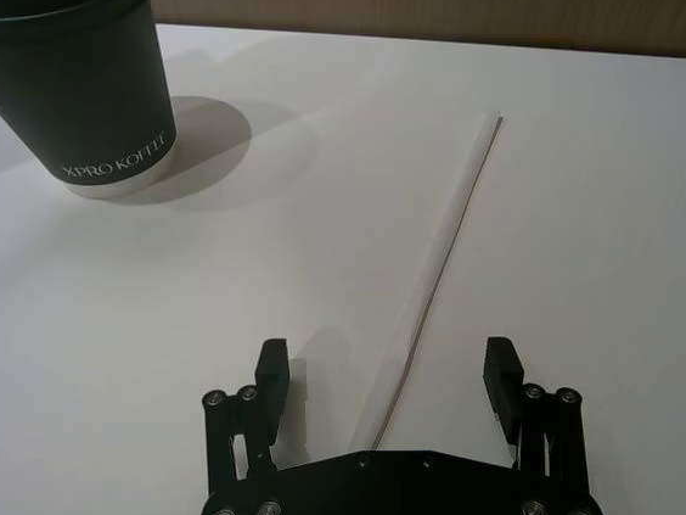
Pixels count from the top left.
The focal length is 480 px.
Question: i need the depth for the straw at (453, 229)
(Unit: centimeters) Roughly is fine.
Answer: about 23 cm

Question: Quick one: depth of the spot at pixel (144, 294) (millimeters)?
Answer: about 210 mm

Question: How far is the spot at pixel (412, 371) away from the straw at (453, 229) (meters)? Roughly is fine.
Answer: about 0.08 m

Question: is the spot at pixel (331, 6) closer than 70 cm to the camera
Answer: yes

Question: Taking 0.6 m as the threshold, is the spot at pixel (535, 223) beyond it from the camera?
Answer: no

